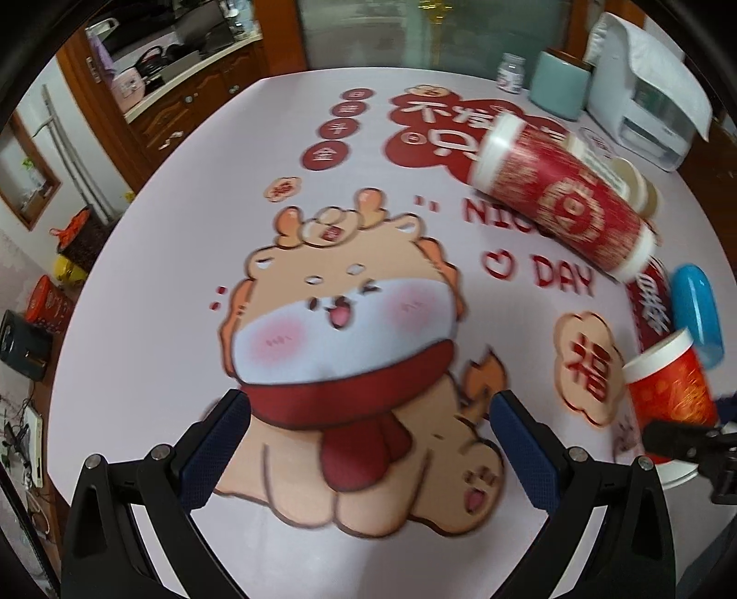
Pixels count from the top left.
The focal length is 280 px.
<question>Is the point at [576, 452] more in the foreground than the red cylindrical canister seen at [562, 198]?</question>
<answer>Yes</answer>
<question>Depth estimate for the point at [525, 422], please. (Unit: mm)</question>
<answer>82 mm</answer>
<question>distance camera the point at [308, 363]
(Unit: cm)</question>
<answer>18.3 cm</answer>
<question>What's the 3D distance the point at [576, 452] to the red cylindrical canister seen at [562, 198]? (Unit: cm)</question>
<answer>18.9 cm</answer>
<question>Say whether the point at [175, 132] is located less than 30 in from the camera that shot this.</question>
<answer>No</answer>
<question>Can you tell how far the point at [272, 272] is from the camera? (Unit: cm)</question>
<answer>21.6 cm</answer>
